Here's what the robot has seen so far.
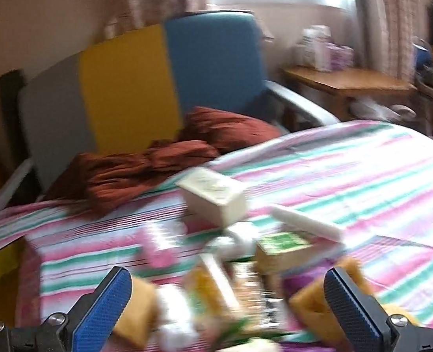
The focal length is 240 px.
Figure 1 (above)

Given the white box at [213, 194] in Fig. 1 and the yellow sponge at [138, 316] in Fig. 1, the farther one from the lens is the white box.
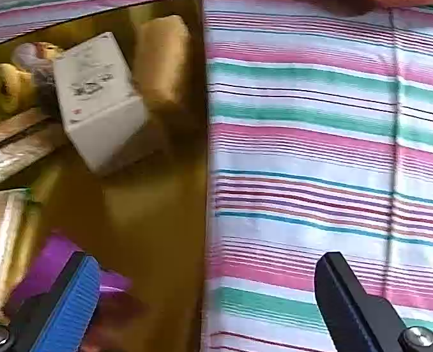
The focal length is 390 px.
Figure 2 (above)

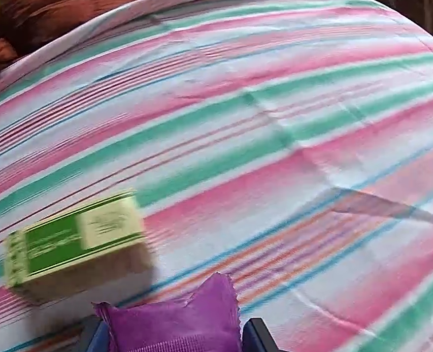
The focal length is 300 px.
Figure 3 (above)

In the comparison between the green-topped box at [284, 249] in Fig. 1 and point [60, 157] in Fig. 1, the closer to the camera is the green-topped box at [284, 249] in Fig. 1.
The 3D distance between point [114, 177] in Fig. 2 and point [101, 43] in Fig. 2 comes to 105 mm.
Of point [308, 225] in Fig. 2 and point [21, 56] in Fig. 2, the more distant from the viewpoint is point [21, 56] in Fig. 2.
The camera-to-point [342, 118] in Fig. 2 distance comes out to 267 mm.
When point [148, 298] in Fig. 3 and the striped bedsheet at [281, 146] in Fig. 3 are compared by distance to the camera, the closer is point [148, 298] in Fig. 3.
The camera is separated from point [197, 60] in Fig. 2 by 255 mm.
